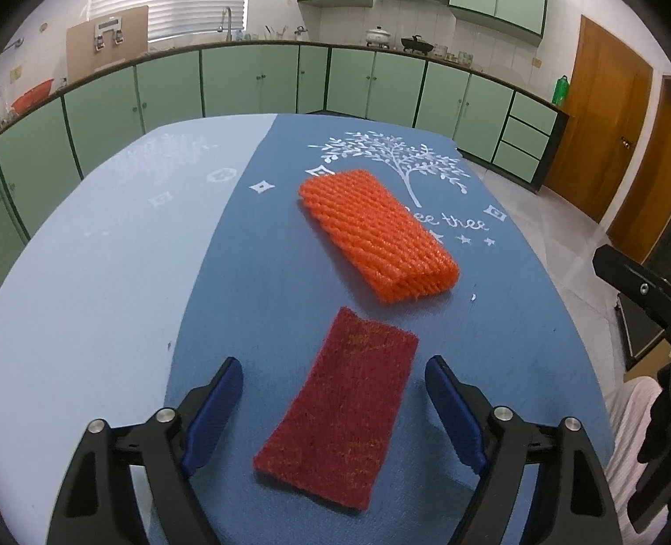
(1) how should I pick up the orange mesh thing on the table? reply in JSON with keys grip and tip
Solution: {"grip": "light pinch across the narrow side", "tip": "close slowly so the mesh isn't crushed or torn"}
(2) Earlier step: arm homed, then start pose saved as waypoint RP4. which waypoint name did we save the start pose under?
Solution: The start pose was saved as waypoint RP4.
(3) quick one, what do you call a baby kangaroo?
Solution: A baby kangaroo is called a joey.
(4) What's the depth of the blue tablecloth located at (x=255, y=268) in this frame? Reply in plain English.
Solution: The blue tablecloth located at (x=255, y=268) lies at roughly 16.1 centimeters from the camera.
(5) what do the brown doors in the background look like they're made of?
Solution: They look like they're made of wood.
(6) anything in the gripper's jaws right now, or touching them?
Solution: No, the jaws are open and don't appear to be holding or touching anything.
